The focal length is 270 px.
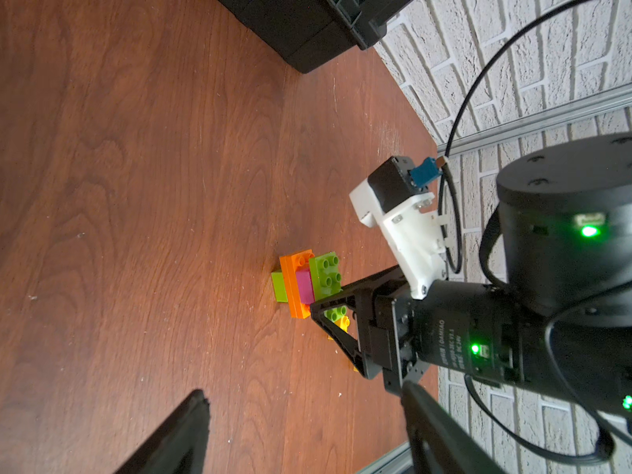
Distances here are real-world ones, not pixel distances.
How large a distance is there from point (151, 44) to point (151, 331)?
0.226m

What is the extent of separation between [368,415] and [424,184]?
36.7 centimetres

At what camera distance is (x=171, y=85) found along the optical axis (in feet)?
0.781

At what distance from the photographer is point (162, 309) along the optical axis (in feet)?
0.700

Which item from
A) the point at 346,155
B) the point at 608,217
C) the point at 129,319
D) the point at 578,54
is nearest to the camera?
the point at 608,217

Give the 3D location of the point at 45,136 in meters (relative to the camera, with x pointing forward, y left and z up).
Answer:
(0.172, 0.179, 0.062)

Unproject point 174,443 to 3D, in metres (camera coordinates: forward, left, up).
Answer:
(0.063, 0.035, -0.048)

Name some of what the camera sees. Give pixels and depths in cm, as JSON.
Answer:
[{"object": "pink building block", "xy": [307, 283], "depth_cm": 26.9}]

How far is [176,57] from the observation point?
244 millimetres

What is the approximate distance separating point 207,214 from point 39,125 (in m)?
0.122

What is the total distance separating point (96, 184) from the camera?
19.0 cm

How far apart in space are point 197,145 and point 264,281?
0.472 ft

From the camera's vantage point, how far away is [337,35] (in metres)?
0.307

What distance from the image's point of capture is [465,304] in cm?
17.8

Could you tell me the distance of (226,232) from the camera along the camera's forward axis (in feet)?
0.858

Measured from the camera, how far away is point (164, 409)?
0.679ft

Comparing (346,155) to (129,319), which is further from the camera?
(346,155)

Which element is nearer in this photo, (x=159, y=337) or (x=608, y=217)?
(x=608, y=217)
